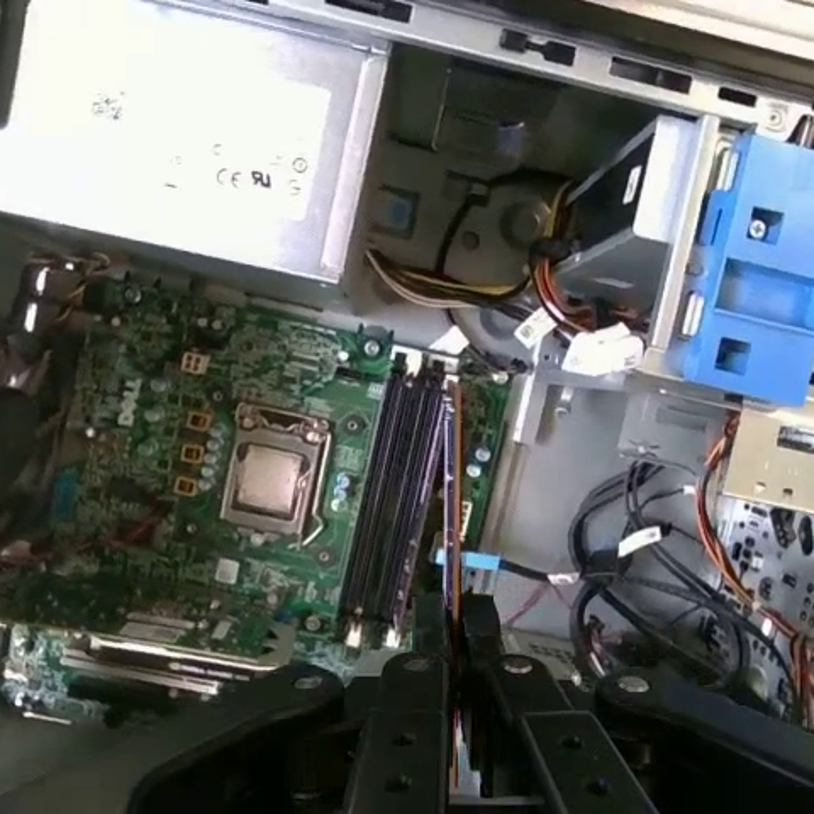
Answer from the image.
What would you say the width of the CPU socket is? Measure in cm.
Answer:
4.9
What distance is the CPU socket from the camera at? Measure in cm.
Answer:
36.5
